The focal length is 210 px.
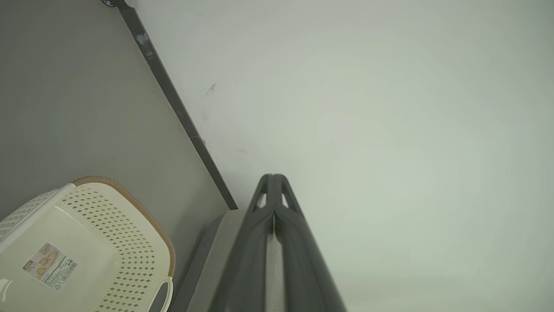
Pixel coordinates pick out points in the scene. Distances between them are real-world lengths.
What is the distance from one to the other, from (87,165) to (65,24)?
35.9 cm

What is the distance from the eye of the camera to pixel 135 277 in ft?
1.514

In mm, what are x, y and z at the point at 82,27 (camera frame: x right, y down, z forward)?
(-528, -376, 529)

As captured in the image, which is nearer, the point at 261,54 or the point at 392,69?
the point at 392,69

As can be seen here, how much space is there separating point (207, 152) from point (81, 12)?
56.0 centimetres

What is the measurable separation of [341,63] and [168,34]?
0.551 metres

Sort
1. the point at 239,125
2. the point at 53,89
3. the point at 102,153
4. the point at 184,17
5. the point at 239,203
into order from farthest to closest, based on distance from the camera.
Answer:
the point at 239,203
the point at 239,125
the point at 184,17
the point at 102,153
the point at 53,89

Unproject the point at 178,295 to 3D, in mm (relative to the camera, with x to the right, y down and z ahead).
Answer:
(-324, 424, 672)

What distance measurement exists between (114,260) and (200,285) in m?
0.271

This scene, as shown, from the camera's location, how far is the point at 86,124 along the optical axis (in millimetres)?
518

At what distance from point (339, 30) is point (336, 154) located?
36.8 centimetres

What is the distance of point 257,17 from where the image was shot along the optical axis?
0.623 m

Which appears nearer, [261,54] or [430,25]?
[430,25]

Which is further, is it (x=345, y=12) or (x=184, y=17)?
(x=184, y=17)

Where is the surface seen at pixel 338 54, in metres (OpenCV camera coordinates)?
(0.168, -0.307, 0.569)

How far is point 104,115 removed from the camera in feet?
1.825

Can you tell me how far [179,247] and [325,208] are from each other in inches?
22.20

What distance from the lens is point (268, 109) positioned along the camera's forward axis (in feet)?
2.488

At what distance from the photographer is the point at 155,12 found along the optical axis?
623 millimetres

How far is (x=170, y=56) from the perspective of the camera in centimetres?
69.2

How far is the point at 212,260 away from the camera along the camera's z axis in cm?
70.1

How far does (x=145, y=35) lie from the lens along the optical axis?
0.660 metres

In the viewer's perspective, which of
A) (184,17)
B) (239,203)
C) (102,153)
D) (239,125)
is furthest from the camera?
(239,203)
